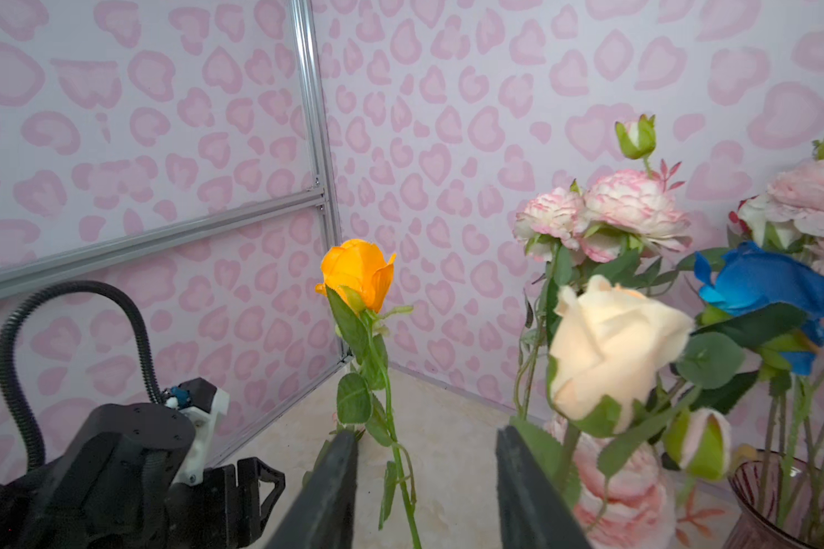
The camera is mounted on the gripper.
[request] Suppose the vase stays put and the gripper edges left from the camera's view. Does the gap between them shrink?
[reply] no
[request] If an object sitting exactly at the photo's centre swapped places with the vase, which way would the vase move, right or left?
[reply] left
